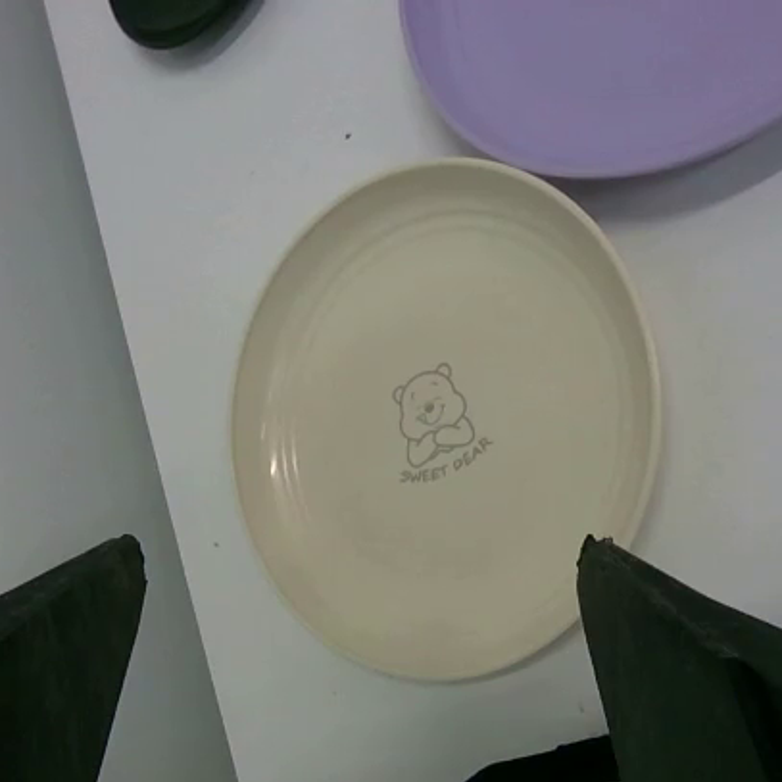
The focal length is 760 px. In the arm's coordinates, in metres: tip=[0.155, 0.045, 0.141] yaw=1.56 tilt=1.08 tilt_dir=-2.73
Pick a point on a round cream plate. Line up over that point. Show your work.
Round cream plate: pixel (446, 389)
Spot straight below the gripper: (616, 533)
Offset right in the picture ≈ -0.066 m
Offset up in the picture ≈ 0.056 m
Picture right, in the arm's axes = (cos(yaw), sin(yaw)) = (cos(1.56), sin(1.56)) = (0.011, 1.000)
Picture up, in the arm's axes = (-sin(yaw), cos(yaw)) = (-1.000, 0.011)
Move = offset right × picture right + offset up × picture up = -0.066 × (0.011, 1.000) + 0.056 × (-1.000, 0.011) = (-0.057, -0.065) m
New position = tip + move = (0.155, 0.045) + (-0.057, -0.065) = (0.098, -0.020) m
Distance to move = √((-0.057)² + (-0.065)²) = 0.086 m
Lined up before the move (within 0.02 m)? 0.086 ≥ 0.02, so no
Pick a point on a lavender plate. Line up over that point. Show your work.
Lavender plate: pixel (562, 87)
Spot straight below the gripper: (616, 533)
Offset right in the picture ≈ -0.011 m
Offset up in the picture ≈ 0.159 m
Picture right, in the arm's axes = (cos(yaw), sin(yaw)) = (cos(1.56), sin(1.56)) = (0.011, 1.000)
Picture up, in the arm's axes = (-sin(yaw), cos(yaw)) = (-1.000, 0.011)
Move = offset right × picture right + offset up × picture up = -0.011 × (0.011, 1.000) + 0.159 × (-1.000, 0.011) = (-0.159, -0.009) m
New position = tip + move = (0.155, 0.045) + (-0.159, -0.009) = (-0.004, 0.036) m
Distance to move = √((-0.159)² + (-0.009)²) = 0.159 m
Lined up before the move (within 0.02 m)? 0.159 ≥ 0.02, so no
